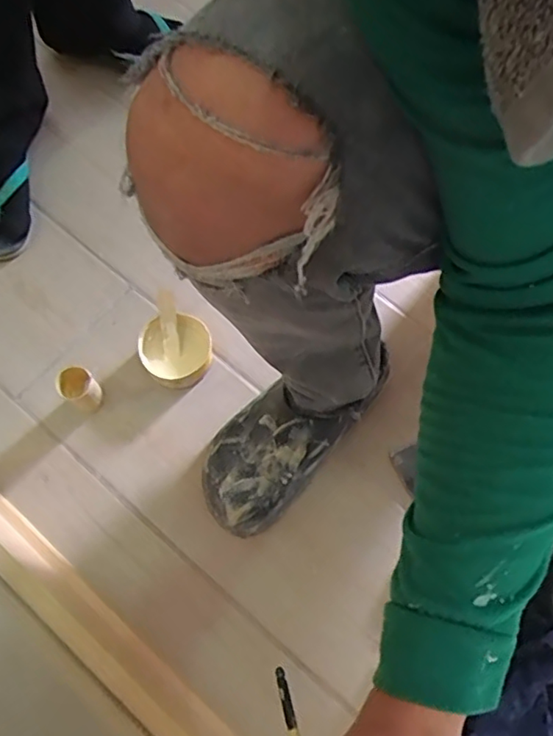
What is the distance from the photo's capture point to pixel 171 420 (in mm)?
697

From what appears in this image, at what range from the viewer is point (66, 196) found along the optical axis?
77.9 cm

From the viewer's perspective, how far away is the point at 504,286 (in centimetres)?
30.5

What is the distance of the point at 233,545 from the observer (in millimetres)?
644

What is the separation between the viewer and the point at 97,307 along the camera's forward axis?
0.718 meters

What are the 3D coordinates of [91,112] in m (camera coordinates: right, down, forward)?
(-0.282, -0.391, 0.894)

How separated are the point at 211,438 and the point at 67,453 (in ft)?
0.538

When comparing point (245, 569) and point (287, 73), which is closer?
point (287, 73)

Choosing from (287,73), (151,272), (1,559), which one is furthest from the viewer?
(151,272)

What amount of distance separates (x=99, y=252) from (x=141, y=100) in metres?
0.526

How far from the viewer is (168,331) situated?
0.697 metres

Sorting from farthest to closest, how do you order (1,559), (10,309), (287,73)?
(10,309)
(1,559)
(287,73)

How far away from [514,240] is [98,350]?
1.802ft

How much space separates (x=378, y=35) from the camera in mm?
232

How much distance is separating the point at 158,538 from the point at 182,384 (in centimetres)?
17.5

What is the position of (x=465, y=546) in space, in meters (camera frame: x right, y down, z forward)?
(0.098, 0.093, 0.303)

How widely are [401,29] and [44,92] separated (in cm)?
66.9

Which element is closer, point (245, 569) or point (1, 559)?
point (1, 559)

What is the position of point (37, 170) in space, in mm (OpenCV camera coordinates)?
(-308, -256, 756)

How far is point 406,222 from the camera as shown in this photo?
306mm

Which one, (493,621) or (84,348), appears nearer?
(493,621)

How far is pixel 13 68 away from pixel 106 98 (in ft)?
1.009

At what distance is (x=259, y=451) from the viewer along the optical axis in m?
0.634
